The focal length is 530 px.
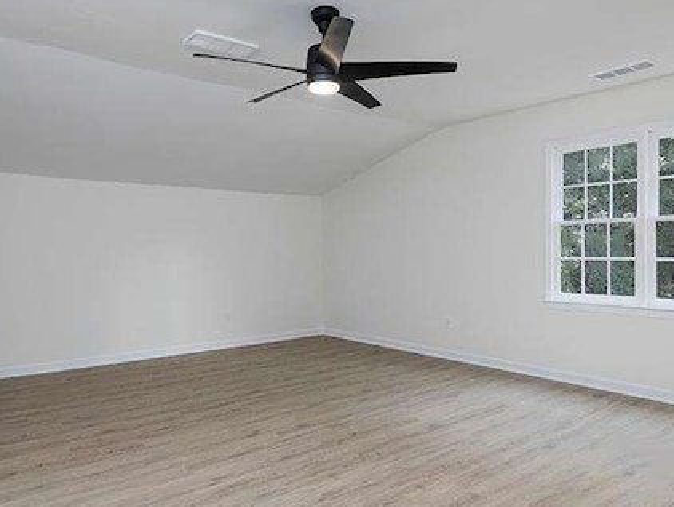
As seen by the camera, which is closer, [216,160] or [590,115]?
[590,115]

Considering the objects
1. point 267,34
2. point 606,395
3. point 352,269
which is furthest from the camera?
point 352,269

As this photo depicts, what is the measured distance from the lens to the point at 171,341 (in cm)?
662

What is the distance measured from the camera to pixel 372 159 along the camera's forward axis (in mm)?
7131

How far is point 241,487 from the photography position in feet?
9.88

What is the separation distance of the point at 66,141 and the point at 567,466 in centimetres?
503

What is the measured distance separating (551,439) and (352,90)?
109 inches

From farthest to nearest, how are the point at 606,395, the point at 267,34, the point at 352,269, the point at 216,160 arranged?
the point at 352,269 > the point at 216,160 > the point at 606,395 > the point at 267,34

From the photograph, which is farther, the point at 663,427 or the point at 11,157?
the point at 11,157

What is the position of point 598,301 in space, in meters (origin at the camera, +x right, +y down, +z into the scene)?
(2.47, 0.45, 5.14)

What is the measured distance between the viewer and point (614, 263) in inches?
201

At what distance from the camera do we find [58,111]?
462 cm

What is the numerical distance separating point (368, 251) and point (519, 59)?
3.78 meters

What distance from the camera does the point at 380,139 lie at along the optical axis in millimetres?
6582

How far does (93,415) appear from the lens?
4.26 m

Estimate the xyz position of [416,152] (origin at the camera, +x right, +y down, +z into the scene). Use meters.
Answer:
(0.99, -1.28, 6.80)

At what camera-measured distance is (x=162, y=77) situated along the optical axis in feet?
14.8

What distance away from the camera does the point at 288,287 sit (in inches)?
310

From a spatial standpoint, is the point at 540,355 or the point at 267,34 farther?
the point at 540,355

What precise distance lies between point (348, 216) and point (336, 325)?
1.66 m

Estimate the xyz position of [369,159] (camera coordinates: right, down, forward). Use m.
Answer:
(0.43, -1.25, 7.12)

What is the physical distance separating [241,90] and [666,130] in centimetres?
376

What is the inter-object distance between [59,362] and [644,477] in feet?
18.0
